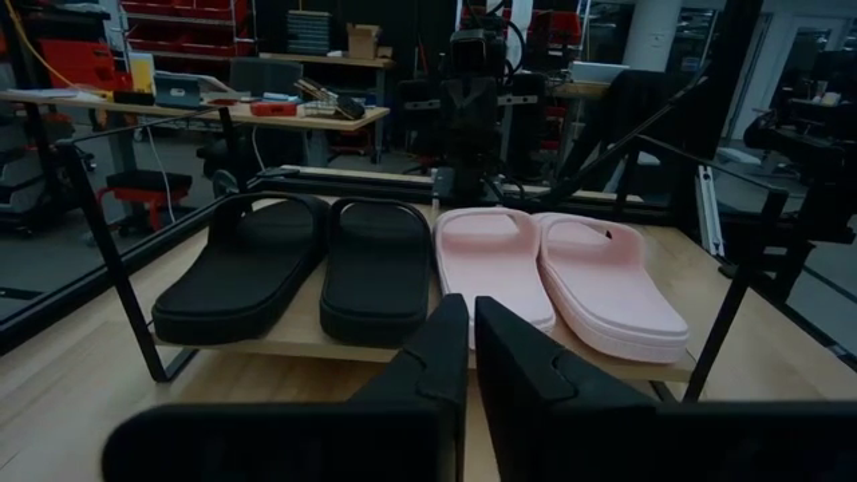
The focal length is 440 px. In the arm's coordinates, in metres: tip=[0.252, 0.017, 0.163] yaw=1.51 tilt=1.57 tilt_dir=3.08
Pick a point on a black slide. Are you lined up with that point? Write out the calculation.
Black slide: at (228, 300)
Spot straight below the gripper: below the image
Offset right in the image ≈ -0.145 m
Offset up in the image ≈ 0.176 m
Image right, in the arm's axes = (cos(yaw), sin(yaw)) = (cos(1.51), sin(1.51)) = (0.061, 0.998)
Image up, in the arm's axes = (-sin(yaw), cos(yaw)) = (-0.998, 0.061)
Move = offset right × image right + offset up × image up = -0.145 × (0.061, 0.998) + 0.176 × (-0.998, 0.061) = (-0.184, -0.134) m
Target = tip + move = (0.252, 0.017) + (-0.184, -0.134) = (0.068, -0.117) m
Length of the move = √((-0.184)² + (-0.134)²) = 0.228 m
Lined up (within 0.02 m)? 0.228 ≥ 0.02, so no
